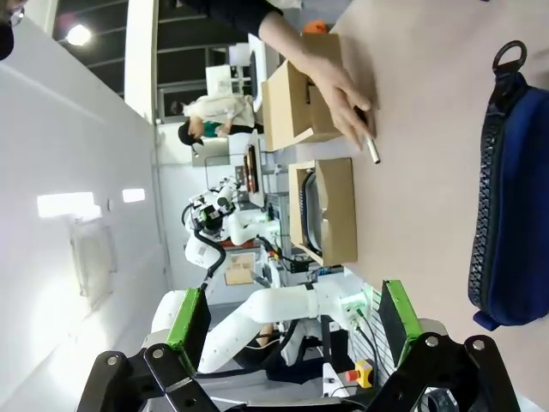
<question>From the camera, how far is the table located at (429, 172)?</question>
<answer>410 millimeters</answer>
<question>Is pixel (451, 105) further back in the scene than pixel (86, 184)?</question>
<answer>no</answer>
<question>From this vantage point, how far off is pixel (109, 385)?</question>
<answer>76 millimeters</answer>
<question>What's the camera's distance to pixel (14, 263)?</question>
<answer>1528 millimeters</answer>
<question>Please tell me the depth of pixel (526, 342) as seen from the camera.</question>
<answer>235 millimeters</answer>
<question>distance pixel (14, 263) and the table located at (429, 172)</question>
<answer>2278 millimeters</answer>
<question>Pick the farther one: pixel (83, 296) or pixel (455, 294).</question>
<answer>pixel (83, 296)</answer>
